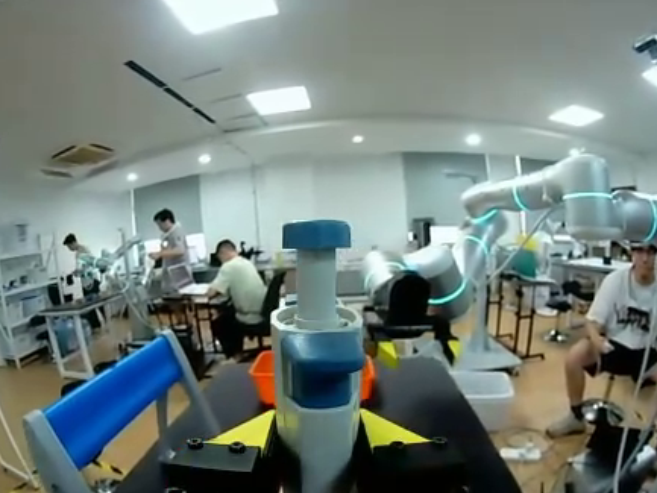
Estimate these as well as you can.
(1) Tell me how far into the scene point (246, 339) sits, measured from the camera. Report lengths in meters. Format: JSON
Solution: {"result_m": 3.15}
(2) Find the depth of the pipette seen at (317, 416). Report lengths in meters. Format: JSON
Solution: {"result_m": 0.07}
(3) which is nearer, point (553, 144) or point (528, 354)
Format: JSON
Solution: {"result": "point (528, 354)"}
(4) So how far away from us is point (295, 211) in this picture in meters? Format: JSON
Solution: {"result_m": 5.60}
